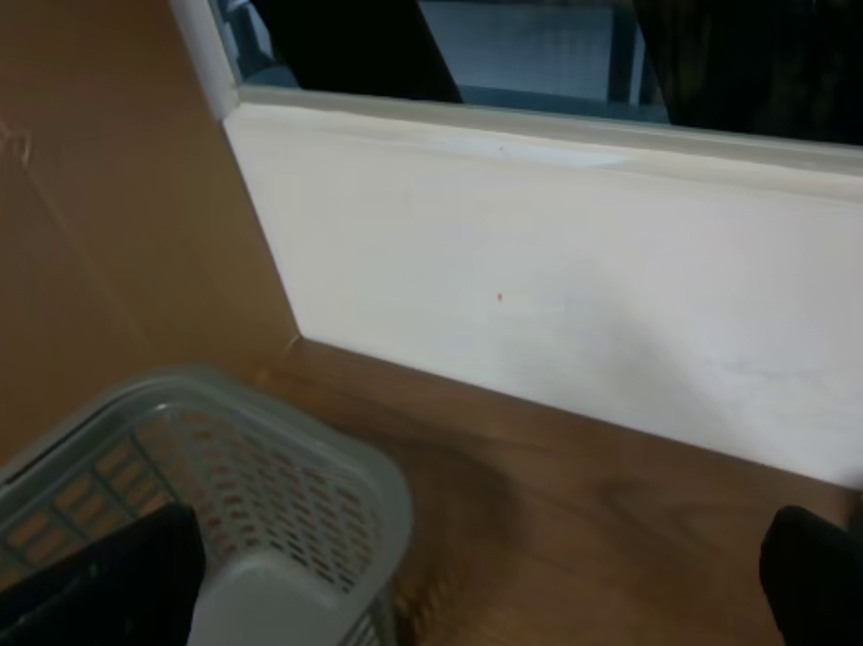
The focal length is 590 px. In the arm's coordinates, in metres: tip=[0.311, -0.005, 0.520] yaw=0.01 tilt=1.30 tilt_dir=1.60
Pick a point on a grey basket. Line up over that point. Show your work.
Grey basket: at (297, 494)
Going straight down, the gripper lands: below the image
Gap right in the image ~ -0.167 m
Gap up in the image ~ 0.230 m
Image right, in the arm's axes = (cos(yaw), sin(yaw)) = (cos(0.01), sin(0.01)) = (1.000, 0.010)
Image up, in the arm's axes = (-sin(yaw), cos(yaw)) = (-0.010, 1.000)
Move = gap right * image right + gap up * image up = -0.167 * (1.000, 0.010) + 0.230 * (-0.010, 1.000) = (-0.169, 0.228) m
Goal = tip + move = (0.311, -0.005) + (-0.169, 0.228) = (0.142, 0.223) m
Distance to move = sqrt((-0.169)**2 + 0.228**2) = 0.284 m
Lined up already (within 0.02 m)? 0.284 >= 0.02, so no
